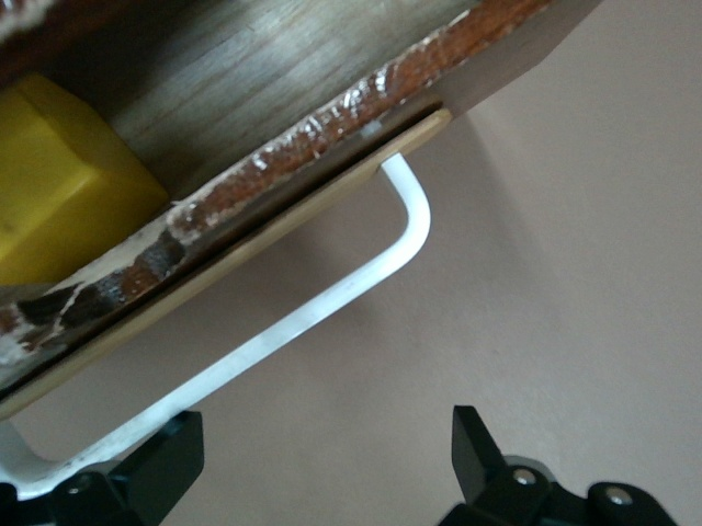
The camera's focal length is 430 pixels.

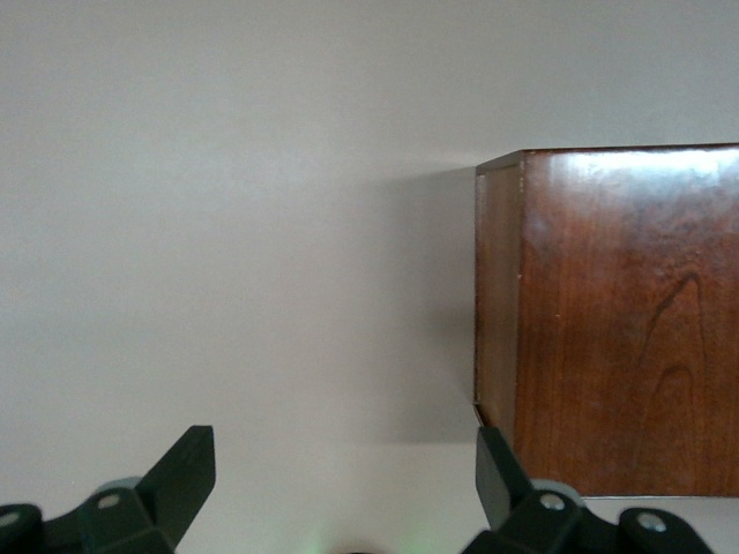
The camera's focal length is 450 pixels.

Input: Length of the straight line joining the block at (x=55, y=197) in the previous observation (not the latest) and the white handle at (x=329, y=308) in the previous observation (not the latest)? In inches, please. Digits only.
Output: 3.8
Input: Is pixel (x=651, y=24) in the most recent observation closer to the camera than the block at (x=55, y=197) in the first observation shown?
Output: no
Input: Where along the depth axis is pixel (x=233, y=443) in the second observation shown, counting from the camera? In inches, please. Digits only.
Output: 27.0
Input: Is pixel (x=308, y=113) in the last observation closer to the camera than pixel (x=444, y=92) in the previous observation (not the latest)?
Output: no
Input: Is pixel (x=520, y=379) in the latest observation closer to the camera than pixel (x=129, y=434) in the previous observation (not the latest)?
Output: no
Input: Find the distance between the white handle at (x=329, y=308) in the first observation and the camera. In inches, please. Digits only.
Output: 5.2
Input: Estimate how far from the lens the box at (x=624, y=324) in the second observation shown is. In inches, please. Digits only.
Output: 16.4
